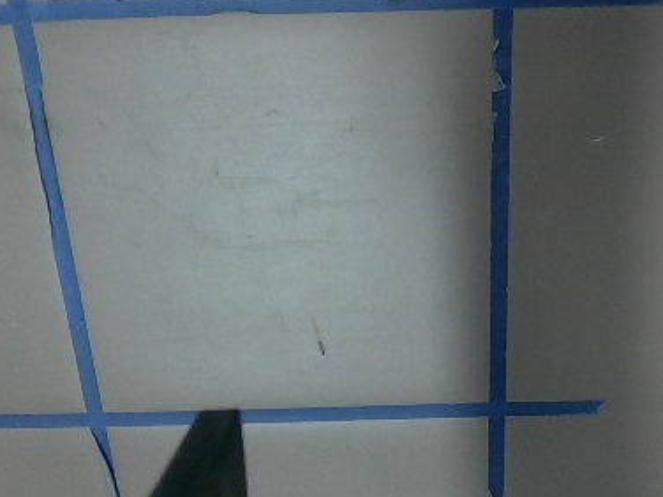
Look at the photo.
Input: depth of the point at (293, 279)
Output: about 0.466 metres
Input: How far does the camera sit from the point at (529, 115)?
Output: about 0.418 metres
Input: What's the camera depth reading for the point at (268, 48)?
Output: about 0.418 metres
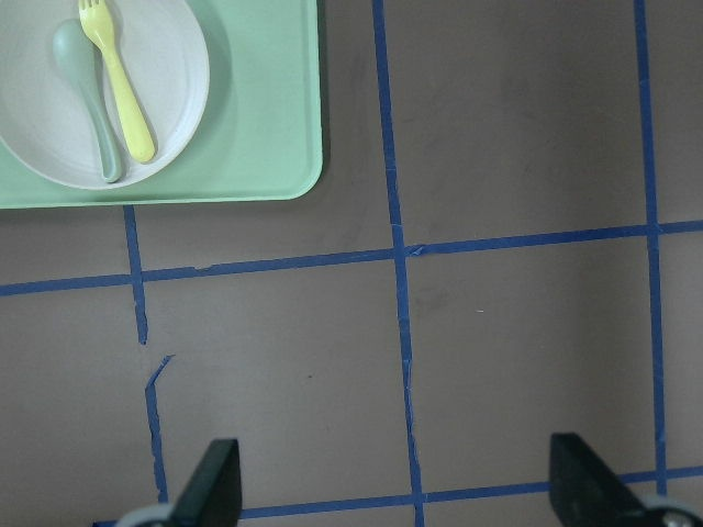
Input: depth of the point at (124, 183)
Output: about 0.448 metres
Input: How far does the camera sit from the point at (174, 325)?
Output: about 0.481 metres
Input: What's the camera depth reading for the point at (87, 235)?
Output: about 0.471 metres
